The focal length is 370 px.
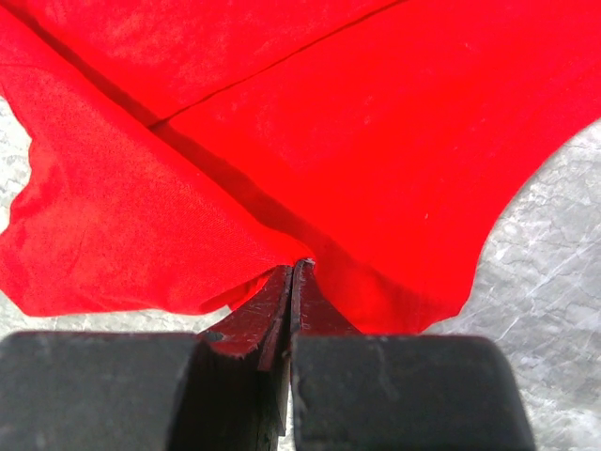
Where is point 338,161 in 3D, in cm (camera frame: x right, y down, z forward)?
(1.4, -2.9, 17.3)

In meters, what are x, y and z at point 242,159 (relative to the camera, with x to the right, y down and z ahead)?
(-0.033, -0.033, 0.188)

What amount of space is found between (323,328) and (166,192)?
0.456 feet

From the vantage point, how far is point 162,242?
19.5 cm

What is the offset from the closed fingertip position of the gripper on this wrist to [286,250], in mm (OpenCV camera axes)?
(-5, -6, 29)

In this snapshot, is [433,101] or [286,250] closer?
[433,101]

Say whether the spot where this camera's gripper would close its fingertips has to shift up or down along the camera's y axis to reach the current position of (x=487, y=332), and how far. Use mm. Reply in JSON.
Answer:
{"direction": "down", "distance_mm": 33}

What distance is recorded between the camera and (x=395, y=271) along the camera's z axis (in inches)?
6.90

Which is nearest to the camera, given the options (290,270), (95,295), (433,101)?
(290,270)

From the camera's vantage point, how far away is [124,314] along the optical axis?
0.765 feet

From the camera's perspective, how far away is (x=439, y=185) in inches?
6.39

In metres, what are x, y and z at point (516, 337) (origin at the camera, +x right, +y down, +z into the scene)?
(0.097, 0.053, 0.171)

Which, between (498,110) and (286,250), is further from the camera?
(286,250)

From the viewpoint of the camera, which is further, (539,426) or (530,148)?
(539,426)

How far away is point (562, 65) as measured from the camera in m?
0.140

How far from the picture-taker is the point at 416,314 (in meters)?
0.174

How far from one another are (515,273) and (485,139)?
6.2 cm

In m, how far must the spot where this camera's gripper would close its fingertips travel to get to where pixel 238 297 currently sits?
0.056

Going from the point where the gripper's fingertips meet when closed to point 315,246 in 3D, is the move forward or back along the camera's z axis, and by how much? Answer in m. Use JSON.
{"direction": "forward", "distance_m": 0.035}

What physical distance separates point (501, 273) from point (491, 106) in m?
0.074

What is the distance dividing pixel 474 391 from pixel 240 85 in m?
0.175

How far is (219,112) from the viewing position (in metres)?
0.185

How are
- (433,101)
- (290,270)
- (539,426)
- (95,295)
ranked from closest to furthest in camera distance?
(290,270) < (433,101) < (539,426) < (95,295)

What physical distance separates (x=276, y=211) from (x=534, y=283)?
0.406 feet

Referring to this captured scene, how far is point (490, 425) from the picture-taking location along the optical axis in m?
0.029

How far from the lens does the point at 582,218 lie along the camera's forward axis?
15.3cm

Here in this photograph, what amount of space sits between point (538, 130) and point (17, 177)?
29.3 cm
